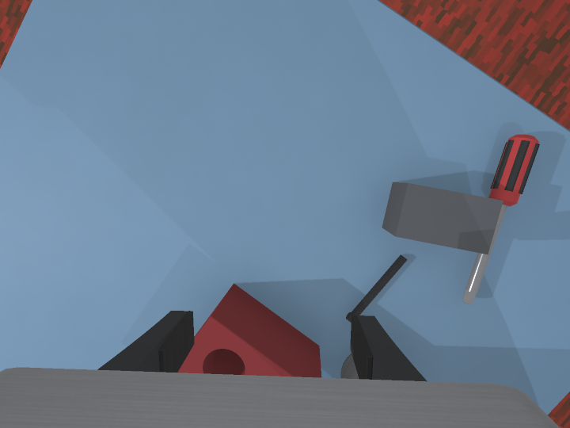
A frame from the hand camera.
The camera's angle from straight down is 8°.
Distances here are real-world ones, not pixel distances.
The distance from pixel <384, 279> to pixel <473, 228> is 7.5 cm.
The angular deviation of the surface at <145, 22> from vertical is 90°.
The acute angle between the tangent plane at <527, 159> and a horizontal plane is 8°.
